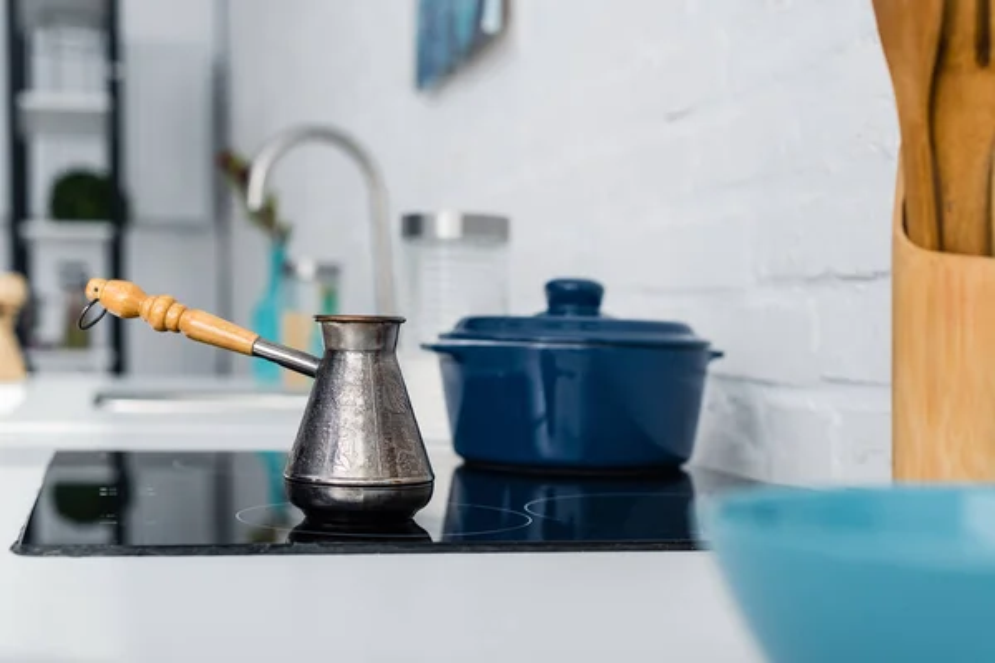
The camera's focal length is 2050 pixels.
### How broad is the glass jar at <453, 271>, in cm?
10.6cm

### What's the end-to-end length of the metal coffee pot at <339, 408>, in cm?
23.4cm

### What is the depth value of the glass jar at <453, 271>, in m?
1.937m

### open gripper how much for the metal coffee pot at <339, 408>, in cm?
11.4cm

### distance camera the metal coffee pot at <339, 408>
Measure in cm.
120.2cm

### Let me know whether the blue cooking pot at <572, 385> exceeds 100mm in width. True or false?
true

